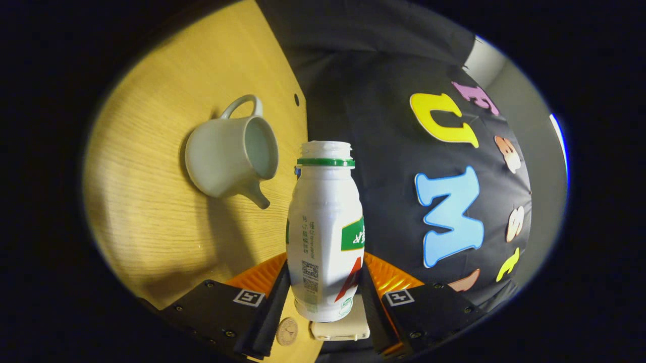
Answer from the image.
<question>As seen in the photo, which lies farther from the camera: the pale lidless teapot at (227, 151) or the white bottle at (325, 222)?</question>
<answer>The pale lidless teapot.</answer>
